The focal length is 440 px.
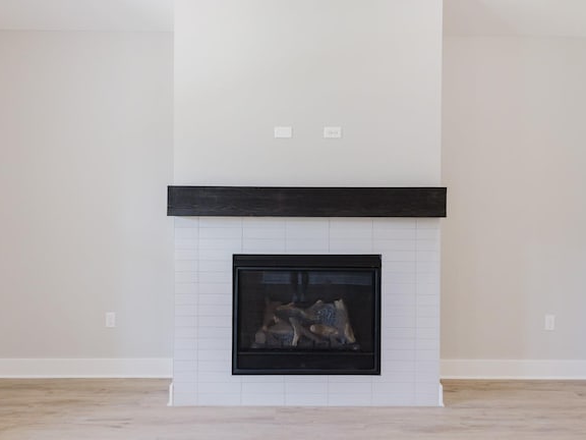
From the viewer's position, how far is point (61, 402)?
287 centimetres

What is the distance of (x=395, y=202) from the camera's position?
2.77m

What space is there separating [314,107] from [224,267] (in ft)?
3.84

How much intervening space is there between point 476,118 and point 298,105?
4.70 ft

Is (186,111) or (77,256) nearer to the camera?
(186,111)

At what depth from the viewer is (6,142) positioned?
11.0 ft

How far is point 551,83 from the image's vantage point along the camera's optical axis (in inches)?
129

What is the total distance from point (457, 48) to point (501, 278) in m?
1.77

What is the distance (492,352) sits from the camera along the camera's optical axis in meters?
3.30

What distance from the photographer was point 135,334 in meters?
3.38

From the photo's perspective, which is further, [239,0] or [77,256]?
[77,256]

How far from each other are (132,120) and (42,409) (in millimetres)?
2034

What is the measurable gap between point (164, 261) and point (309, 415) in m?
1.55

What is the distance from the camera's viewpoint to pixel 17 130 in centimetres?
336

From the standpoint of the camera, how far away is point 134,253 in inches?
133

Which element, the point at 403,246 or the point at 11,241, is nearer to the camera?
the point at 403,246

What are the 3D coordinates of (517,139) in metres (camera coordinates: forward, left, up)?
(3.29, -1.69, 0.61)

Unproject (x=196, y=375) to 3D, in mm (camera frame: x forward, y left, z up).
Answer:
(2817, 608, -983)

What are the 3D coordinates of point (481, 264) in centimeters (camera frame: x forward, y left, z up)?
(330, -143, -33)

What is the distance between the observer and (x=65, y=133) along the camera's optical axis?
3.36 meters

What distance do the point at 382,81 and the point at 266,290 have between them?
1.52 meters
